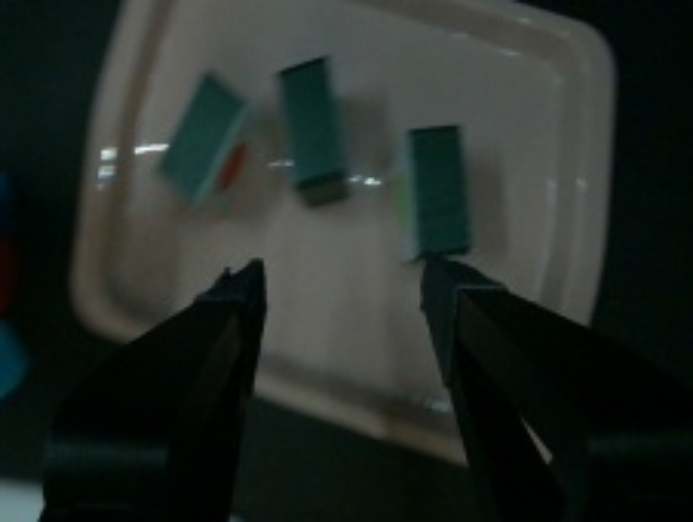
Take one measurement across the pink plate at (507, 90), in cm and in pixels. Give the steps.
Actual size ≈ 26.5 cm
Edge pixels: (92, 114), (600, 266)
Size in pixels = √((600 − 92)² + (266 − 114)²) = 530 px
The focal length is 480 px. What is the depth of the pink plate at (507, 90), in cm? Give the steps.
Distance from the camera = focal length × actual size / size in pixels = 480 × 26.5 / 530 = 24.0 cm
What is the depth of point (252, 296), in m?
0.136
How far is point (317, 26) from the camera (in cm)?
25.6
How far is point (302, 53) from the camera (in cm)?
25.6
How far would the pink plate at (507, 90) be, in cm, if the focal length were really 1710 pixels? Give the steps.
Distance from the camera = focal length × actual size / size in pixels = 1710 × 26.5 / 530 = 85.5 cm
